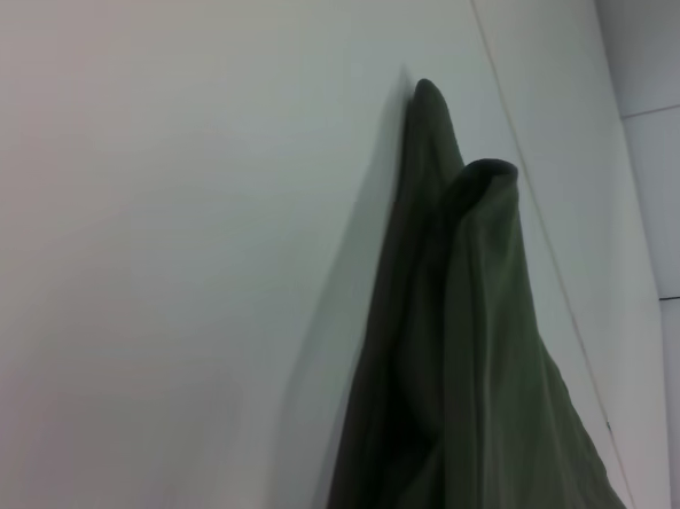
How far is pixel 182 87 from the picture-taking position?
15.2 centimetres

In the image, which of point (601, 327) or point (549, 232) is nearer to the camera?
point (549, 232)

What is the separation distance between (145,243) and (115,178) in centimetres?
1.4

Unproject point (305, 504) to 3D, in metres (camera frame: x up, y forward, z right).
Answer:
(-0.062, 0.172, -0.008)

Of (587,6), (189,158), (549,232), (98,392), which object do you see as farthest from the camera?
(587,6)

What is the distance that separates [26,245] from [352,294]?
4.33 inches

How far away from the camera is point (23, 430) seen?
10.8cm

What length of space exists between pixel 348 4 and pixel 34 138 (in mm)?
143

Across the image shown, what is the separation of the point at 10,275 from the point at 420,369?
13.7cm

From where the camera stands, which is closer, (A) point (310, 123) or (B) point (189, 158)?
(B) point (189, 158)

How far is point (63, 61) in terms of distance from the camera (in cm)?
12.4

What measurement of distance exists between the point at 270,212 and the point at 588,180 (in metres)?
0.55

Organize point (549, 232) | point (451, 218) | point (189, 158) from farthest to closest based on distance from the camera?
point (549, 232)
point (451, 218)
point (189, 158)

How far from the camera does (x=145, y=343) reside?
0.13 metres

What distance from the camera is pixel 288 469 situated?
0.548 ft

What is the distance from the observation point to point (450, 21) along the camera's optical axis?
1.094ft

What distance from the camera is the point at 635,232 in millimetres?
970

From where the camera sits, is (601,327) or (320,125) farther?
(601,327)

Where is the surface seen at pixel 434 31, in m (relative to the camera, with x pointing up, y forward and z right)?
(0.098, 0.310, 0.041)

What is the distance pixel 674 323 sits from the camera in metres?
1.13

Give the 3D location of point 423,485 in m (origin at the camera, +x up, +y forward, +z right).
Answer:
(-0.066, 0.199, 0.024)

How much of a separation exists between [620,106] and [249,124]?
916 mm

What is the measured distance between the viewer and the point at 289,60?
19.4cm
